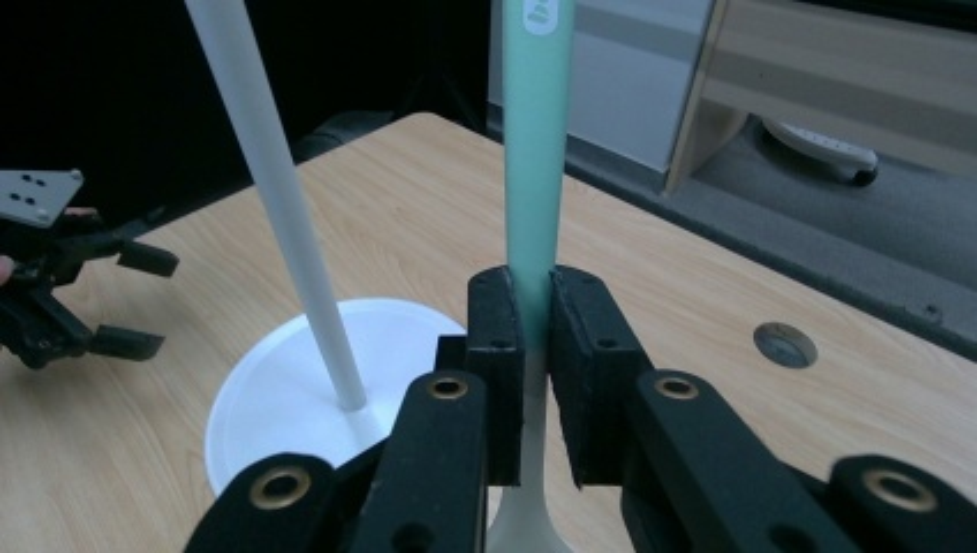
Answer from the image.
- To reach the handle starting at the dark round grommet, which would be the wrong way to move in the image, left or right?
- Right
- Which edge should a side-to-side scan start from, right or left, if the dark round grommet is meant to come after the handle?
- Left
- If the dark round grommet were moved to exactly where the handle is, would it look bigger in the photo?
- Yes
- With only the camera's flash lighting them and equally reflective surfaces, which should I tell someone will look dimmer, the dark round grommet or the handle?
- The dark round grommet
